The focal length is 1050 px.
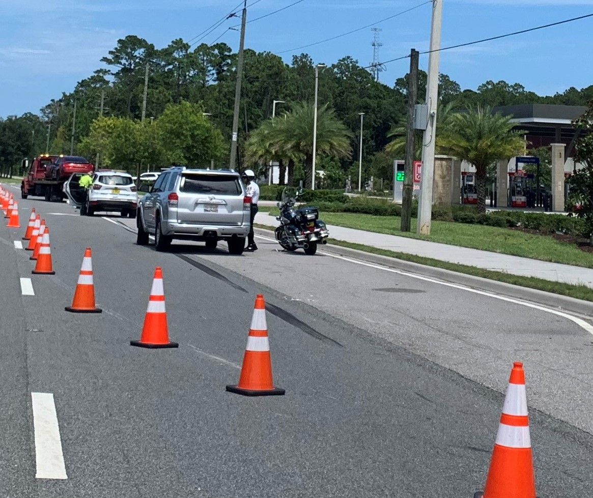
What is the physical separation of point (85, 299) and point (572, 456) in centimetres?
701

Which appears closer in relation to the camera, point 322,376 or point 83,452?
point 83,452

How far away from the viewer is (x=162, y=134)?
262ft

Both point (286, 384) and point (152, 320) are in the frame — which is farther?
point (152, 320)

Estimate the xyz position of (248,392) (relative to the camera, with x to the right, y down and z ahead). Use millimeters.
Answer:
(-359, 1078, 7898)

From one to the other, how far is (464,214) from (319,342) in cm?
3080

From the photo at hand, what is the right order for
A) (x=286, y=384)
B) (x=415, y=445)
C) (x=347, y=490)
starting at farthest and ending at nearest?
1. (x=286, y=384)
2. (x=415, y=445)
3. (x=347, y=490)

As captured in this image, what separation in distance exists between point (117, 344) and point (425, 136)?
68.9 ft

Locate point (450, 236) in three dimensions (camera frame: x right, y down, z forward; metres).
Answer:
(4.50, -0.37, 30.78)

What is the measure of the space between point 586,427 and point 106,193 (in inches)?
1223

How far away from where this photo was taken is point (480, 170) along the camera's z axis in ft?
168

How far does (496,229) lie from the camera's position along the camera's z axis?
36688 millimetres

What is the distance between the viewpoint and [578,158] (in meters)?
30.3

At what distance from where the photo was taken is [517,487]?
5074mm

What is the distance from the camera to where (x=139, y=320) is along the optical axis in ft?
39.0

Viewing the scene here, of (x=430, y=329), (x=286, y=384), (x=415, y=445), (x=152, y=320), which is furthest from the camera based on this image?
(x=430, y=329)

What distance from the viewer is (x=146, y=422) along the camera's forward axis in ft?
22.9

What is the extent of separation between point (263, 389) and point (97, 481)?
2.53 meters

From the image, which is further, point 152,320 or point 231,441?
point 152,320

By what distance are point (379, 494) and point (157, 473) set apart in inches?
48.3

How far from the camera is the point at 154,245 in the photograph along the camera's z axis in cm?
2420

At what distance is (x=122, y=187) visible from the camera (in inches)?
1471

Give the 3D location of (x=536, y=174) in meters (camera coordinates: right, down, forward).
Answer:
(13.47, -4.20, 59.00)
